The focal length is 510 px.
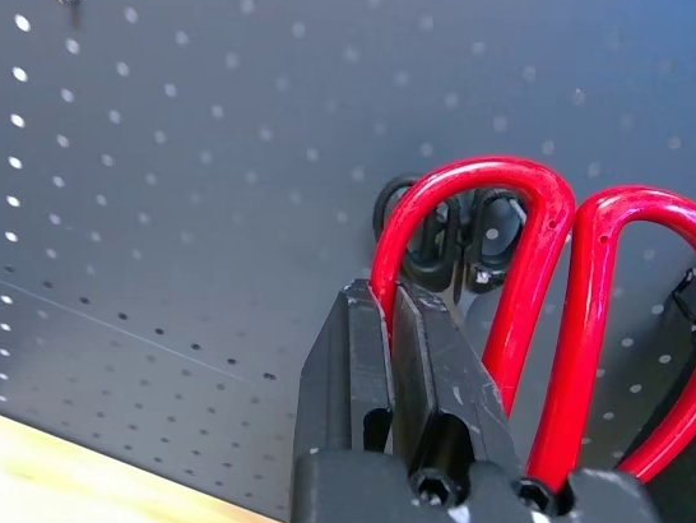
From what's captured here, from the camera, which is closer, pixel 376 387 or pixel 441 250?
pixel 376 387

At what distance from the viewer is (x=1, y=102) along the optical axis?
0.25 m

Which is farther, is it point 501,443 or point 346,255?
point 346,255

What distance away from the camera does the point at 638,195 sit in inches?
4.16

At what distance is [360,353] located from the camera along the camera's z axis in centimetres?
8.8

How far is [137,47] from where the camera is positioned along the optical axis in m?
0.23

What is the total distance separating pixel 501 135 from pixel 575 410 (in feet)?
0.50

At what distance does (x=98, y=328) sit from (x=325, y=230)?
166 mm

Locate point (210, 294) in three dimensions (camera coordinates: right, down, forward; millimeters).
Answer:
(-79, 19, 290)

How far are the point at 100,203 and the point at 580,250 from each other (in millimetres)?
249

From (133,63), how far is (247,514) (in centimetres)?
31.5

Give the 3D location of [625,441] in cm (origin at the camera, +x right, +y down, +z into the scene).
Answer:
(17.0, 11.1, 30.2)

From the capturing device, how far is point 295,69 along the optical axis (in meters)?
0.22

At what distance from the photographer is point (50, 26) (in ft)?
0.75

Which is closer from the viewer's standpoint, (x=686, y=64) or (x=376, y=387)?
(x=376, y=387)

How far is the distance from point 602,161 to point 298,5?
0.486 ft

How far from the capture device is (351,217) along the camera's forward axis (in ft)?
0.83

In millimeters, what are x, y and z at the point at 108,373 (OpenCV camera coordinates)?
(-160, 75, 333)

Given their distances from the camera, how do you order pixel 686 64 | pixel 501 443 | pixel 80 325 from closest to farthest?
pixel 501 443 → pixel 686 64 → pixel 80 325

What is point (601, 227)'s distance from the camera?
10.3cm

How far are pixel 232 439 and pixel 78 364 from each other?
0.377 ft

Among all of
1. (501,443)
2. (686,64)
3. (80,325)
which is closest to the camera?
(501,443)

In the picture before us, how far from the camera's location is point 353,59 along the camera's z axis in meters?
0.22
